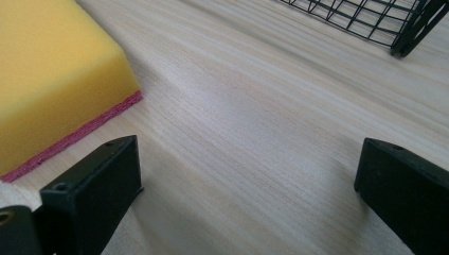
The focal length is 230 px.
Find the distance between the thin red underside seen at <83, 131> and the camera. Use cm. About 10 cm.
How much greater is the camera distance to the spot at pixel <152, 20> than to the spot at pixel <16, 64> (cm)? About 6 cm.
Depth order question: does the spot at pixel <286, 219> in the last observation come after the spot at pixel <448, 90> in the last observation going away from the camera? No.
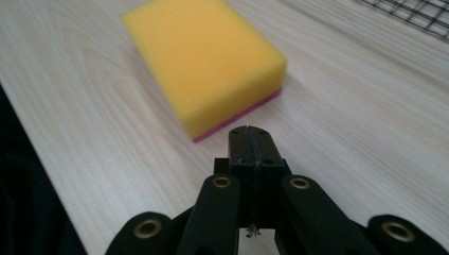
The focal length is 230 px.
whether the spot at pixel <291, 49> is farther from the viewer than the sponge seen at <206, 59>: Yes.
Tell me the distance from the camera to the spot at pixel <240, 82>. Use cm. About 12 cm.
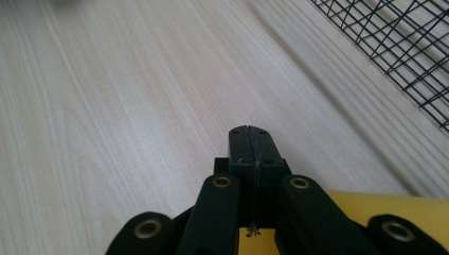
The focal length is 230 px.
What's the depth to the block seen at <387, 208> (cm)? About 10 cm.
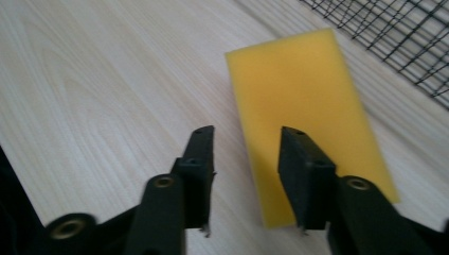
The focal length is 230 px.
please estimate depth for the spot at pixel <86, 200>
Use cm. About 16 cm.
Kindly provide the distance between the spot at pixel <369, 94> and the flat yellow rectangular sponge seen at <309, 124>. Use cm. About 7 cm.
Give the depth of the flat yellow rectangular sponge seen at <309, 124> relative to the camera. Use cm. About 12 cm.
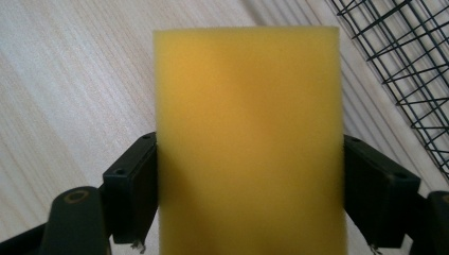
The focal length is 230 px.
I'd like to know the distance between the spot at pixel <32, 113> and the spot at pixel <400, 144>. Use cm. About 18 cm.
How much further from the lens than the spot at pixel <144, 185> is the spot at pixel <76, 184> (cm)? About 4 cm.
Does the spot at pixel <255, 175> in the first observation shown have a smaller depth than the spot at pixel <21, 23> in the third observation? Yes.
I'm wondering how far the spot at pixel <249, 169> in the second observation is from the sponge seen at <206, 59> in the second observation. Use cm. About 8 cm.
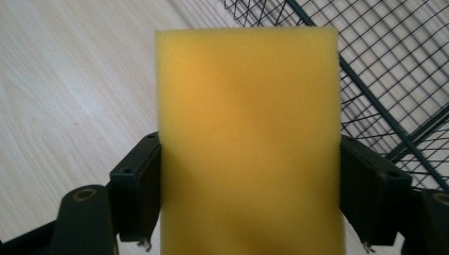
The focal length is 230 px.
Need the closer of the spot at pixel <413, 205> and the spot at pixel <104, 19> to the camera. The spot at pixel <413, 205>.
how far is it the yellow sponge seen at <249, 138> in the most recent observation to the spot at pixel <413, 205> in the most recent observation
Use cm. About 5 cm.
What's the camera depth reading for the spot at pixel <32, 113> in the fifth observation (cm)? About 11 cm.
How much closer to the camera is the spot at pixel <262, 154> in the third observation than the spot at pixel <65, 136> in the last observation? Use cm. 11 cm.
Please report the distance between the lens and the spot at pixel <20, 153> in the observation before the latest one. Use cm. About 11 cm.
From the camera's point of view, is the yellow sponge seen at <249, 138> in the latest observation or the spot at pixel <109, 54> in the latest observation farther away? The spot at pixel <109, 54> in the latest observation.
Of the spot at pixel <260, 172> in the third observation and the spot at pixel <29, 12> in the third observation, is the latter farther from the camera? Yes.
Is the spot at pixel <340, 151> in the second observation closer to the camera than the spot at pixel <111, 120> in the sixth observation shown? Yes.
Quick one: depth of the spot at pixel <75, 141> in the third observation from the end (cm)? About 17 cm.
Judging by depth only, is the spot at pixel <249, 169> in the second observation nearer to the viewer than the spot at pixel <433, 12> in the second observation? Yes.
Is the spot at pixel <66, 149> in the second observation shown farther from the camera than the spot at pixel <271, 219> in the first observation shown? Yes.
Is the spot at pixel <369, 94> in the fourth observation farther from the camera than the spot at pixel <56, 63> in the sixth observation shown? No.
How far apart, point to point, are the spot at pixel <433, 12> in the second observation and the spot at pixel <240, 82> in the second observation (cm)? About 16 cm.
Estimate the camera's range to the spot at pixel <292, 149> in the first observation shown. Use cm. About 10 cm.
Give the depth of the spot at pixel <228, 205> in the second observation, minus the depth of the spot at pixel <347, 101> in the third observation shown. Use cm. -8 cm.
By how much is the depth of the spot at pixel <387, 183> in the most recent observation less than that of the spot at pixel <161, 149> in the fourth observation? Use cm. 10 cm.
